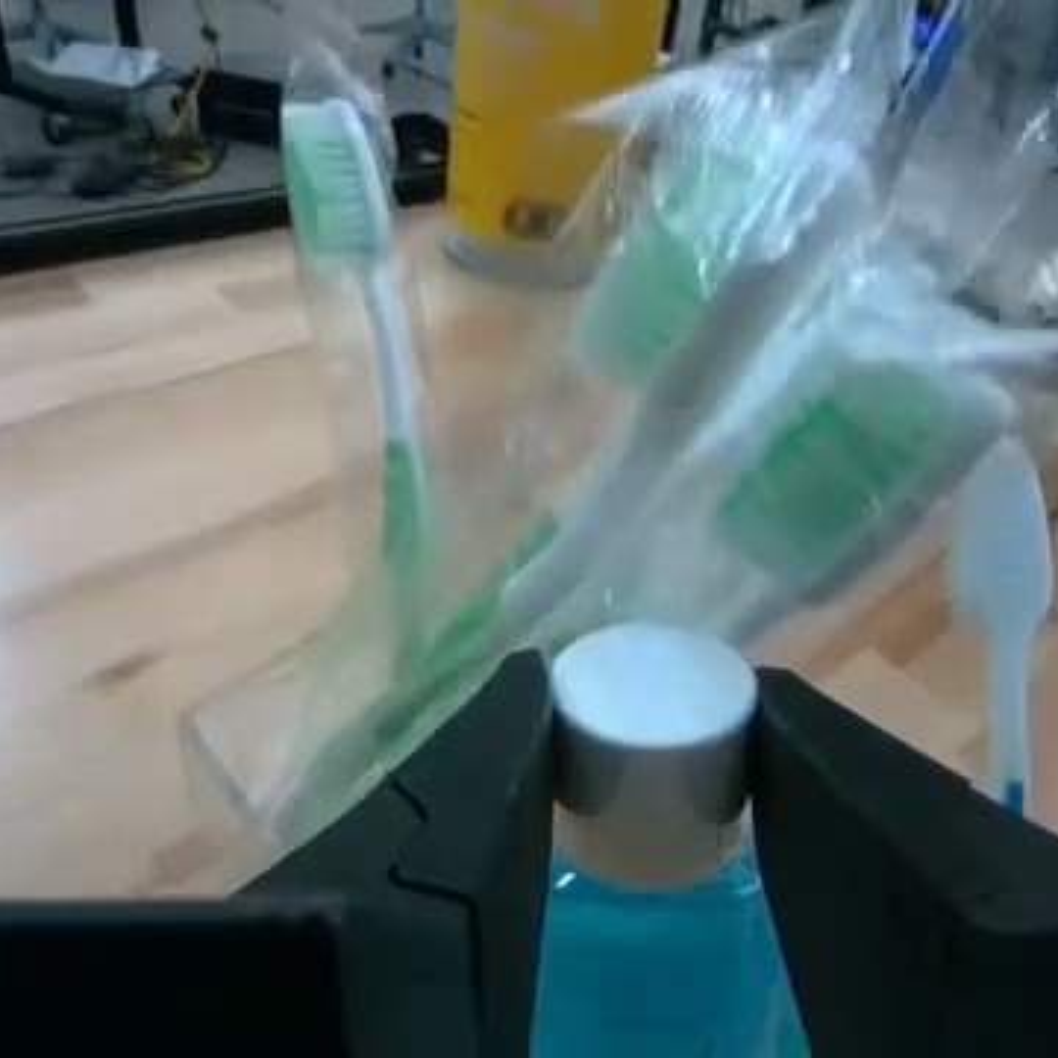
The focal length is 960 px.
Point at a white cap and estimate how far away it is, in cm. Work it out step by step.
Pixel: (653, 686)
Edge pixels: (653, 627), (653, 886)
Apparent size = 886 - 627 = 259 px
Real size ~ 2.7 cm
Depth = focal length * real size / apparent size = 960 * 2.7 / 259 = 10.0 cm
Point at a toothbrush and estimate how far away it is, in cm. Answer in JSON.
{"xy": [333, 174], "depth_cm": 17.0}
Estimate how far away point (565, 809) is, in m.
0.100
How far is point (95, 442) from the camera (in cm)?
36.2
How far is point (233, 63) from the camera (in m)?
3.222
